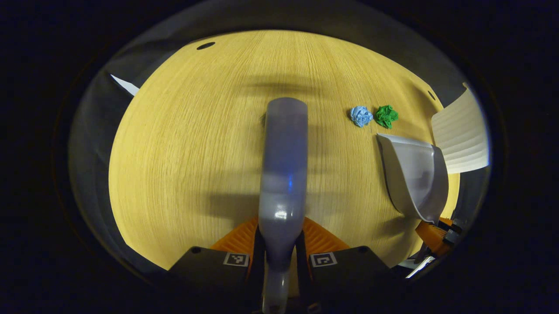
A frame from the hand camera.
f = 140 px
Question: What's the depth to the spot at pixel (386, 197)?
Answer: 146 mm

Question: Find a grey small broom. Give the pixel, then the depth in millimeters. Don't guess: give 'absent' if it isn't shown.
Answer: (283, 161), 99 mm

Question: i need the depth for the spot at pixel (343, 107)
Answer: 170 mm

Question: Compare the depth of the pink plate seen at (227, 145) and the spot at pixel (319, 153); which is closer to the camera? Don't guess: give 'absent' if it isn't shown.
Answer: absent

